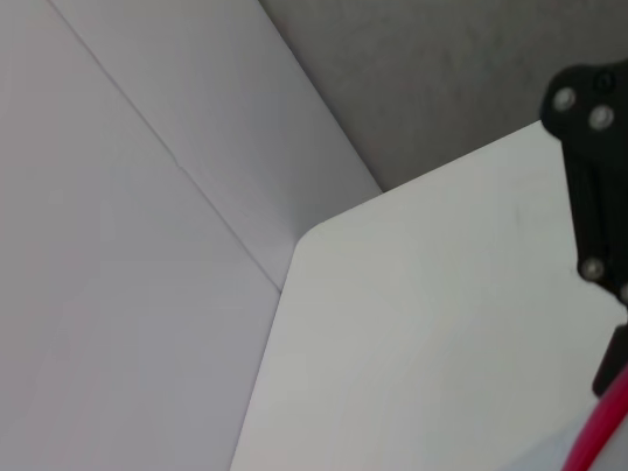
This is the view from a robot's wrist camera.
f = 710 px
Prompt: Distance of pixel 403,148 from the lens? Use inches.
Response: 41.7 in

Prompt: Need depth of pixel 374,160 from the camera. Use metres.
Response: 1.073 m

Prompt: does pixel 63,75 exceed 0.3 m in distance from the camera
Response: yes

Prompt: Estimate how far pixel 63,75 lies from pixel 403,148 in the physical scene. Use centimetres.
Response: 61.1 cm

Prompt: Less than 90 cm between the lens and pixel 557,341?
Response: yes

